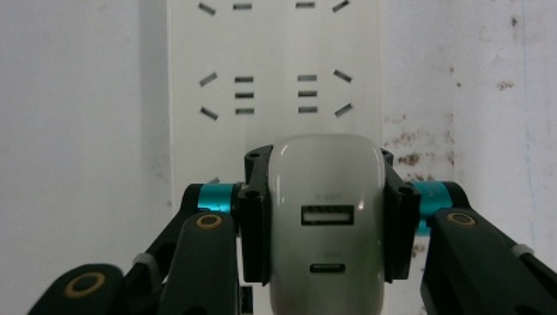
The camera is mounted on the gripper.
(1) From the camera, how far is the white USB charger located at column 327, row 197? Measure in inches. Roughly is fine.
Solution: 3 inches
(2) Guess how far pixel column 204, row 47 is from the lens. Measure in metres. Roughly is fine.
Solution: 0.12 metres
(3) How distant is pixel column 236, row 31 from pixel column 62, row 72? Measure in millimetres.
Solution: 95 millimetres
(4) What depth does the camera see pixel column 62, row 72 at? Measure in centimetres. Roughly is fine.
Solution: 15 centimetres
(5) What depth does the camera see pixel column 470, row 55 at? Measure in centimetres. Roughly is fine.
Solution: 15 centimetres
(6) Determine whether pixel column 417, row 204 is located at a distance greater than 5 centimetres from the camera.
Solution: yes
